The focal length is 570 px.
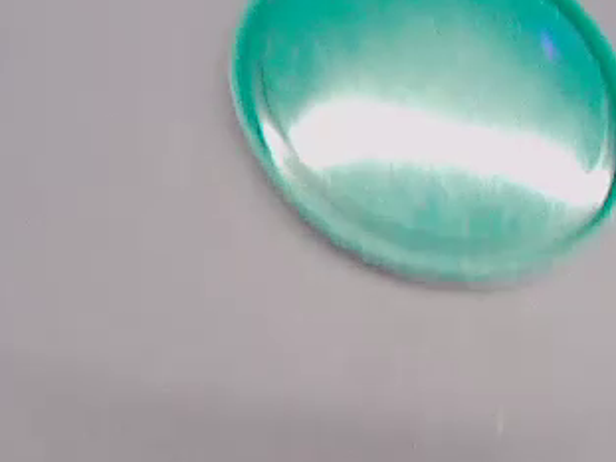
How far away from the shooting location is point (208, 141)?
0.11 m

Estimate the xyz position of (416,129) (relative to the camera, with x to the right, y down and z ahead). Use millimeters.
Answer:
(20, -20, 103)

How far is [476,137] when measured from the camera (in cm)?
10.2

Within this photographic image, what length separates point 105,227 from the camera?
0.11 meters

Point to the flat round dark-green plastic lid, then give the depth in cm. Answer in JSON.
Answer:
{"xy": [434, 100], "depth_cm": 10.3}

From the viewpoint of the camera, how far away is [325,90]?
10.5cm

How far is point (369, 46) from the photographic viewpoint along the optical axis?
0.11 m

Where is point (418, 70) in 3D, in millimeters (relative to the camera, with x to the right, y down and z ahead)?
(22, -33, 105)

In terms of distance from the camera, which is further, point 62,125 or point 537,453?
point 62,125

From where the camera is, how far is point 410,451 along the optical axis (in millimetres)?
97

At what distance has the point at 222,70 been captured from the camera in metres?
0.11

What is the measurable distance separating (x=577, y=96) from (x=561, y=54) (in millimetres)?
11

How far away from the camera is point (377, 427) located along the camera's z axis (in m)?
0.10

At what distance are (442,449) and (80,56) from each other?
120 millimetres

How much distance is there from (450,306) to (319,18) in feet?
0.21
